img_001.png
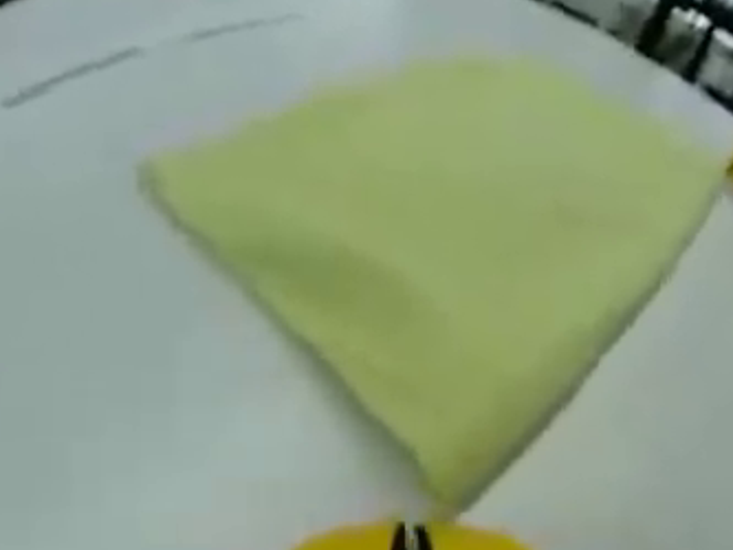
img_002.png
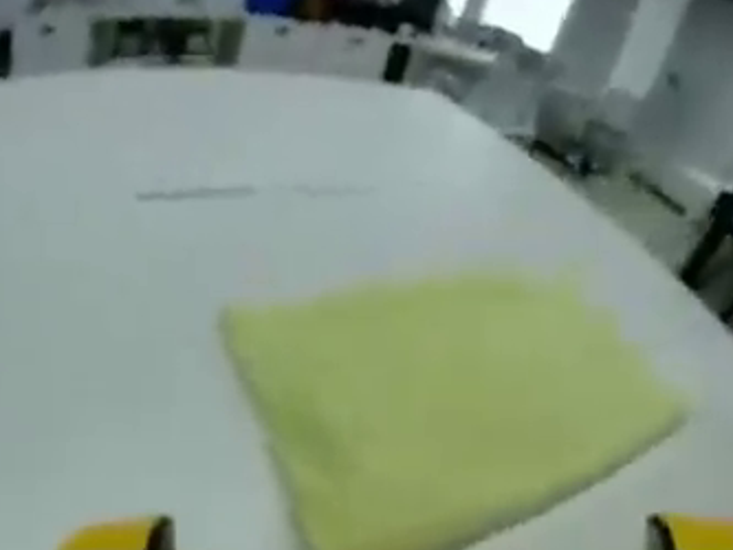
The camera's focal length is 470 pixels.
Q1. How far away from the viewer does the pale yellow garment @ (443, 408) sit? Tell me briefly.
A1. The pale yellow garment @ (443, 408) sits 30.9 cm from the camera.

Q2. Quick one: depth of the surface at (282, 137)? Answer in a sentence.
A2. Measured from the camera, the surface at (282, 137) is 66.3 cm away.

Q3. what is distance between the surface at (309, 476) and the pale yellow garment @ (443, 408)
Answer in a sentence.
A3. The segment joining the surface at (309, 476) and the pale yellow garment @ (443, 408) has a length of 10.9 cm.

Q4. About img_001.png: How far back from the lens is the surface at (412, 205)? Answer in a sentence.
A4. The surface at (412, 205) has a depth from the camera of 21.1 cm.

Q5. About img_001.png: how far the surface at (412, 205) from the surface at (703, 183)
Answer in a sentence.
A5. The straight-line distance between the surface at (412, 205) and the surface at (703, 183) is 26.2 cm.

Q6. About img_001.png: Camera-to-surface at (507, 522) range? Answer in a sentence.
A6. From where the picture was taken, the surface at (507, 522) is about 12.4 cm away.

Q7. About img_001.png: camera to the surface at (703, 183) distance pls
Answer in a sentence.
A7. Seen from the camera, the surface at (703, 183) lies at a depth of 29.7 cm.

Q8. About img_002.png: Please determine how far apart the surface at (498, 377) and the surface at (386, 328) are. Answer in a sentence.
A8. The real-world distance between the surface at (498, 377) and the surface at (386, 328) is approximately 9.6 cm.

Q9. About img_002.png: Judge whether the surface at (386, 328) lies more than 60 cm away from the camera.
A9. no

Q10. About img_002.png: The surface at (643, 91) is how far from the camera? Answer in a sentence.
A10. The range from the camera to the surface at (643, 91) is 366.2 cm.

